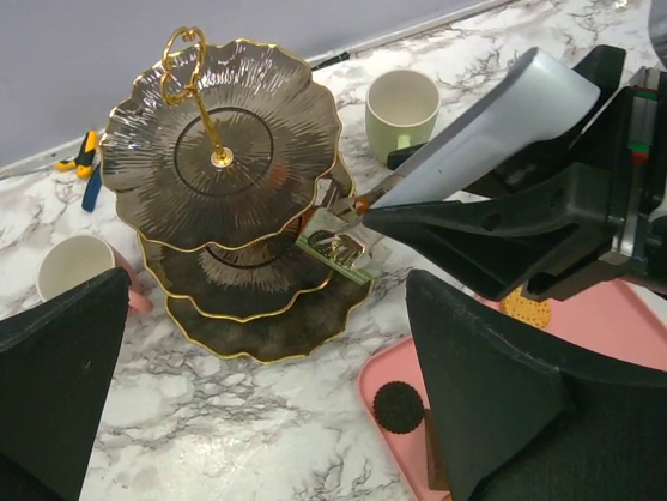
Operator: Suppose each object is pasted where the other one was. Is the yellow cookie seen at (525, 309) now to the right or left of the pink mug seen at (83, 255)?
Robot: left
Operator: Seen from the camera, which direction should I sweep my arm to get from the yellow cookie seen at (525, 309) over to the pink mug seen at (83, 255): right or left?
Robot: left
